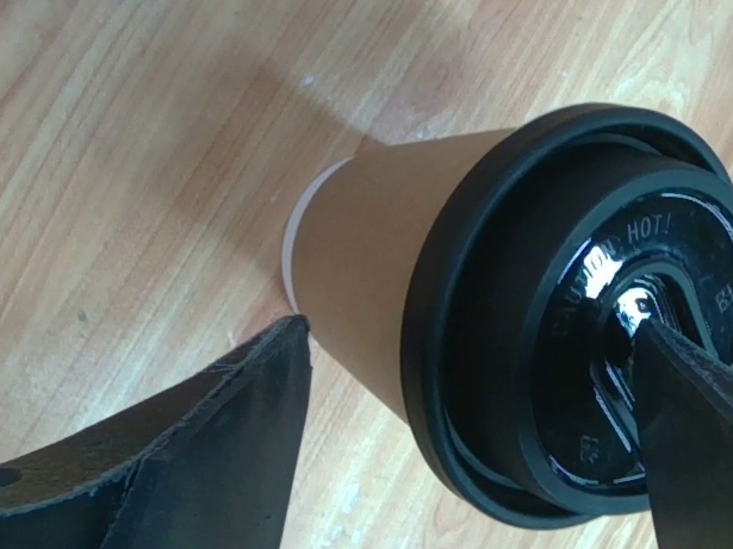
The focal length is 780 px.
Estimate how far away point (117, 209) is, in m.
0.189
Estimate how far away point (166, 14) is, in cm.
18.9
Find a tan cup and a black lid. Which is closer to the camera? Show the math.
Tan cup: pixel (371, 204), depth ≈ 17.0 cm
Black lid: pixel (592, 237), depth ≈ 13.1 cm
Comparison: 13.1 < 17.0
Answer: black lid
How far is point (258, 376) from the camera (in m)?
0.111
